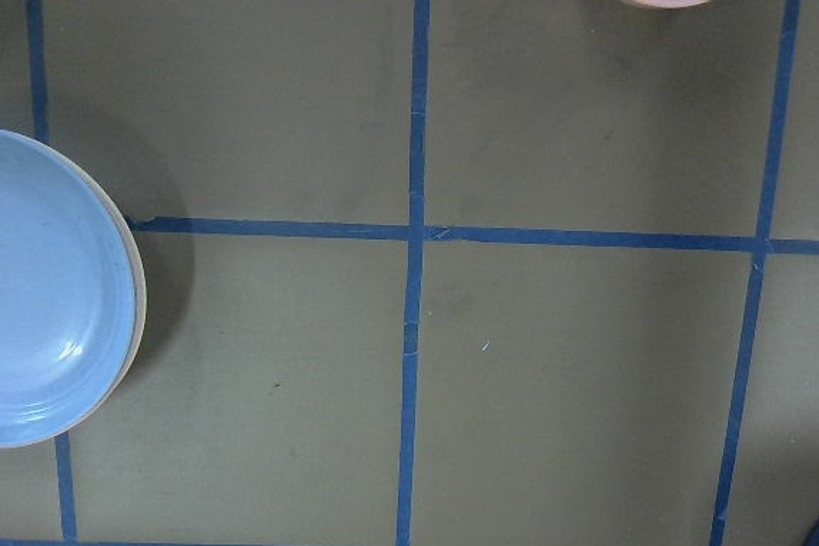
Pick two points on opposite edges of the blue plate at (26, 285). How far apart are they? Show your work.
Actual span ≈ 18.2 cm
Edges: (50, 148), (50, 438)
Apparent span = 438 - 148 = 290 px
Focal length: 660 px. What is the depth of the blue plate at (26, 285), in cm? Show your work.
Depth = focal length · actual span / apparent span = 660 · 18.2 / 290 = 41.4 cm
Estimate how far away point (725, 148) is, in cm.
44.1
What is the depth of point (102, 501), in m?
0.48
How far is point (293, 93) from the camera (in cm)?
42.8
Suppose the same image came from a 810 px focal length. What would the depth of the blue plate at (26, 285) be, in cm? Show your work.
Depth = focal length · actual span / apparent span = 810 · 18.2 / 290 = 50.8 cm
